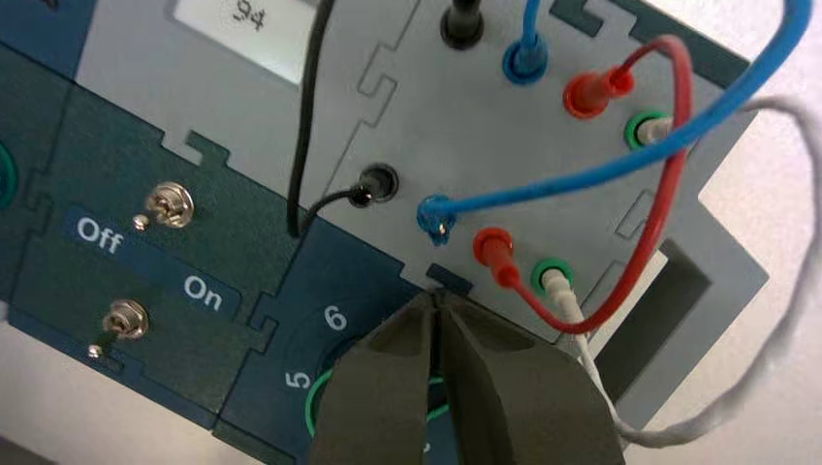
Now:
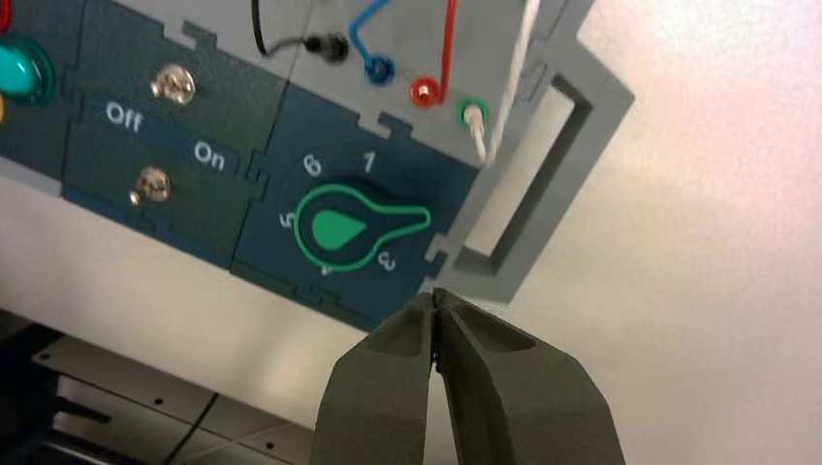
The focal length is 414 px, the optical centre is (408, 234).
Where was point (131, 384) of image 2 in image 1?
out of view
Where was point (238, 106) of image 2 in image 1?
[248, 237]
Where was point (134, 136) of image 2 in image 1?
[109, 259]
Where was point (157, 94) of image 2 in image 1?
[145, 213]
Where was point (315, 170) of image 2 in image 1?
[338, 325]
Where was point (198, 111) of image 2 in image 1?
[194, 239]
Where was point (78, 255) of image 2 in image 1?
[33, 349]
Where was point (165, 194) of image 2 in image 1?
[139, 332]
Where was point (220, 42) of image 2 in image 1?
[233, 160]
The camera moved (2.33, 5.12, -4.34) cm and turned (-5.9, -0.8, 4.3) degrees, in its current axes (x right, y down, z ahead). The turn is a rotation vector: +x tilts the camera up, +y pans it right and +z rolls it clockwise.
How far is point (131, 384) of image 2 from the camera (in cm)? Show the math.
Same point in image 1: out of view, so can't triangulate
Depth by eye ~ 48.2 cm
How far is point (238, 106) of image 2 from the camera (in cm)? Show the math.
Same point in image 1: (248, 237)
Lens distortion: small
Without the rotation = (248, 237) rotated by (5.9, 0.8, -4.3) degrees = (253, 206)
Shift in y = 206 - 106 = 100 px
Pixels from centre = 206 - 234 = -28 px
Depth = (focal length * move down - pixels from centre * move ahead) / shift = (414 * 5.12 - (-28) * (-4.34)) / 100 = (2119.68 - 121.52) / 100 = 1998.16 / 100 = 20.0 cm
